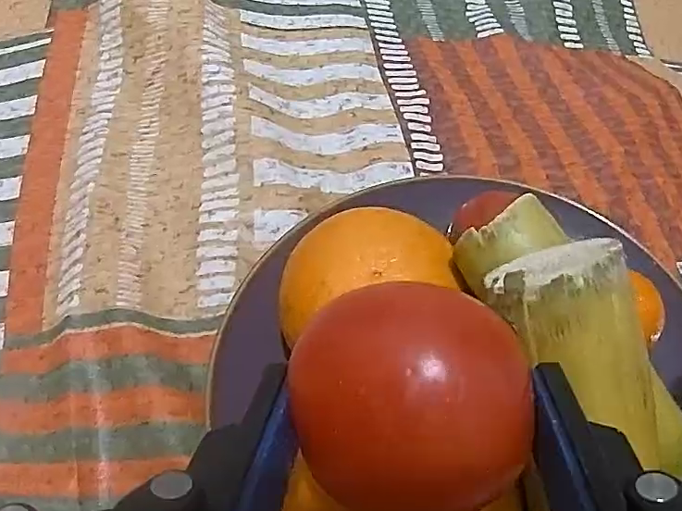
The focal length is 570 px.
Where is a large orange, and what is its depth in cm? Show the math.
Pixel: (361, 247)
Endpoints: (279, 290), (444, 236)
Apparent span = √((444 − 279)² + (290 − 236)²) = 174 px
True span ≈ 5.6 cm
Depth = focal length × true span / apparent span = 570 × 5.6 / 174 = 18.3 cm
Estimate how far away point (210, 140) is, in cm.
23.7
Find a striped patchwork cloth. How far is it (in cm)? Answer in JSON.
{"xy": [176, 34], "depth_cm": 25.5}
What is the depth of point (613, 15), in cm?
39.5
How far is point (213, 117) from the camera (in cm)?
23.9
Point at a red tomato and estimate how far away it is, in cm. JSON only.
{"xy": [407, 380], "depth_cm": 9.2}
